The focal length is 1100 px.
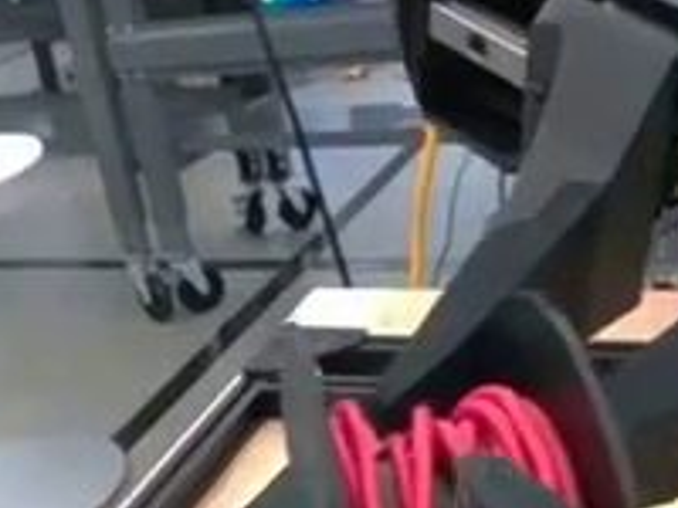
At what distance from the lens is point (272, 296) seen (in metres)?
2.67

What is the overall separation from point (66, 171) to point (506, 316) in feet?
12.89

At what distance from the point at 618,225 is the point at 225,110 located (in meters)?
2.60

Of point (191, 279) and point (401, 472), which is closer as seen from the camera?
point (401, 472)

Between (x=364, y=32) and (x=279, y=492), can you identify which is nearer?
(x=279, y=492)

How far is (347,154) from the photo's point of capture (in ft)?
10.91

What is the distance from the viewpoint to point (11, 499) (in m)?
1.93

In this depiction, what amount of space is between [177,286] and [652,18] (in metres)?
2.52

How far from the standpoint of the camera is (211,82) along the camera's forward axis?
273.4cm

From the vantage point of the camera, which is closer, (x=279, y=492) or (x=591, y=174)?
(x=279, y=492)

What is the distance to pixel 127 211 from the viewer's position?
2.62m

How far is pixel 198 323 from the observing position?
258.5 cm

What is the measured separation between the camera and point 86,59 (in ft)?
8.13

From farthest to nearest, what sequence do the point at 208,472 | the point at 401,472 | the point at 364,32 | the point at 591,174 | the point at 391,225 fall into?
the point at 391,225
the point at 364,32
the point at 208,472
the point at 591,174
the point at 401,472

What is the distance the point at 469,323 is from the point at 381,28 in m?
2.04

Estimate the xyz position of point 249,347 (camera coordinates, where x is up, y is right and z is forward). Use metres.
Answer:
(-0.208, -0.201, 2.422)

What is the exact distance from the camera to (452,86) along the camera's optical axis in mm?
256

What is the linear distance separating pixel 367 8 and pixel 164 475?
1743mm

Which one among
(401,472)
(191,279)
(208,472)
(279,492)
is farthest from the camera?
(191,279)

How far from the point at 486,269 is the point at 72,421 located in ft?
7.04

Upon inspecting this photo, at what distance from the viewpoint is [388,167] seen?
326.8cm

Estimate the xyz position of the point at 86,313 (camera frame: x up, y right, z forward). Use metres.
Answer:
(-0.152, -0.644, 2.768)

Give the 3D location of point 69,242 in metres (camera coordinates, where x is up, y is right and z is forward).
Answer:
(0.033, -0.809, 3.269)
